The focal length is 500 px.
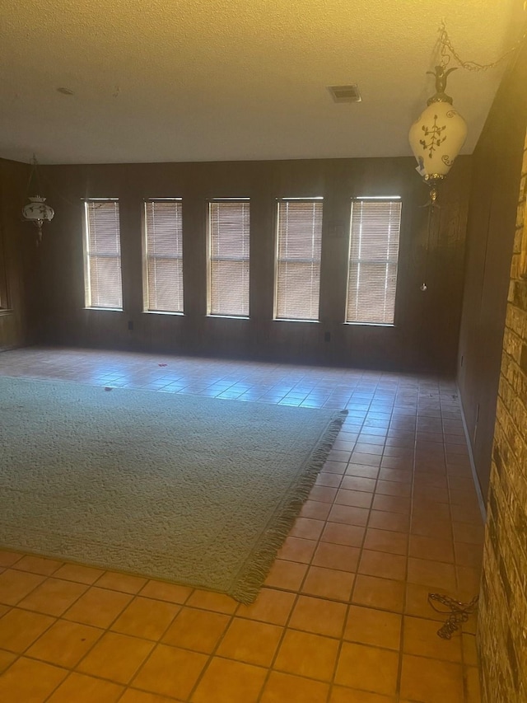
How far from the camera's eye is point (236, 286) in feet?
20.7

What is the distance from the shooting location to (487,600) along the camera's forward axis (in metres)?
1.63

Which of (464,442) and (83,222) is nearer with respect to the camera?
(464,442)

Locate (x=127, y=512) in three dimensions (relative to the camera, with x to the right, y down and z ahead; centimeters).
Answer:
(-71, 83, 261)

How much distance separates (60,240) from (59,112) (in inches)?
117

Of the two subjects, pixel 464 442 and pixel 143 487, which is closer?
pixel 143 487

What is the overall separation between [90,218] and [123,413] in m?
3.56

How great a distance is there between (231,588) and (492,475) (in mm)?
1103

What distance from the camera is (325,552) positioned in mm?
2299

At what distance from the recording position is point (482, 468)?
9.17 ft

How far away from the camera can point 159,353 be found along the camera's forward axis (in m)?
6.67

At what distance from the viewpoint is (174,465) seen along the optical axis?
3152 millimetres

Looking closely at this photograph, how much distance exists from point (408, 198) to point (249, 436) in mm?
3408

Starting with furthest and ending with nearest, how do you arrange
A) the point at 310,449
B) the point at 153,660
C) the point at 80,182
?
the point at 80,182 → the point at 310,449 → the point at 153,660

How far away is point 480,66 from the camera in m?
2.84

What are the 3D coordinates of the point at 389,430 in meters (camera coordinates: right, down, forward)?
(0.97, 0.61, 3.88)

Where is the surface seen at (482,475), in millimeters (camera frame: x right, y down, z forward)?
(1203, 680, 2770)

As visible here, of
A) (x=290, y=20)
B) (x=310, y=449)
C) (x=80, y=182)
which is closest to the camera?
(x=290, y=20)

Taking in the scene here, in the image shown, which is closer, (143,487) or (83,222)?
(143,487)

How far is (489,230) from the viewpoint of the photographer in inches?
130

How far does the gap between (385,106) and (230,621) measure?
11.5ft

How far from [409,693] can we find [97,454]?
2364mm

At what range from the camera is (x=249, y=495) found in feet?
9.17
